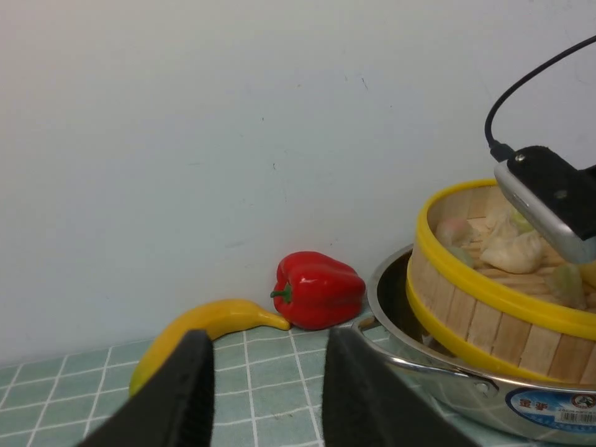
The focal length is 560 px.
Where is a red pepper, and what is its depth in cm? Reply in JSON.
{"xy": [319, 289], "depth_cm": 56.8}
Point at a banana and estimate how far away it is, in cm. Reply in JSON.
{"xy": [222, 317], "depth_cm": 61.5}
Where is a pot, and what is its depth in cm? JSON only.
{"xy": [584, 415], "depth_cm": 33.9}
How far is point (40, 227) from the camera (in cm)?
59.2
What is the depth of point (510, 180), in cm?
31.8
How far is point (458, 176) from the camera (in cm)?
60.8
